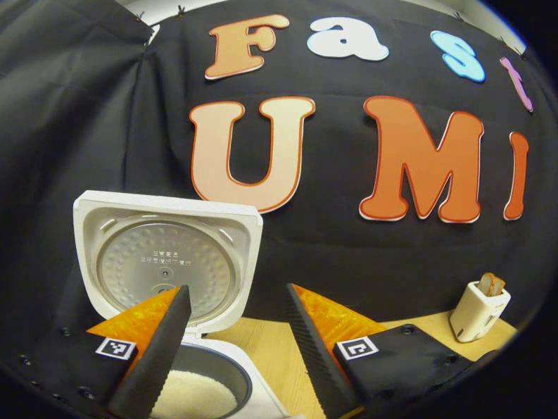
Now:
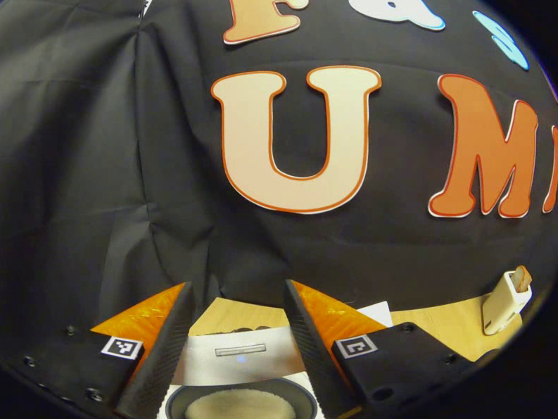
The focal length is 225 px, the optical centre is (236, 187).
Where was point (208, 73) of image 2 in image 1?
[190, 100]
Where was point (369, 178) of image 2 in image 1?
[303, 185]
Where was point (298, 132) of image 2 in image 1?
[249, 148]
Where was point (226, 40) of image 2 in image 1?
[206, 75]
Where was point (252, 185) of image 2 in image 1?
[211, 190]
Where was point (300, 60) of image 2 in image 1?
[258, 92]
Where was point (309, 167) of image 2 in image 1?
[255, 175]
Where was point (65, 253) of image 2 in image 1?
[48, 231]
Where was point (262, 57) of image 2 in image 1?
[232, 89]
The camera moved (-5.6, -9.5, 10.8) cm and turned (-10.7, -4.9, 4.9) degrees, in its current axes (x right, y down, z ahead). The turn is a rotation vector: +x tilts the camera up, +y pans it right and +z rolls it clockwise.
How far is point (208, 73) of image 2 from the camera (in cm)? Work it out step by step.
In image 1: (190, 100)
Lens distortion: too large to triangulate
Estimated depth ≈ 49.5 cm
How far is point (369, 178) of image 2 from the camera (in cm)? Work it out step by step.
In image 1: (303, 185)
Lens distortion: too large to triangulate
Estimated depth ≈ 36.4 cm
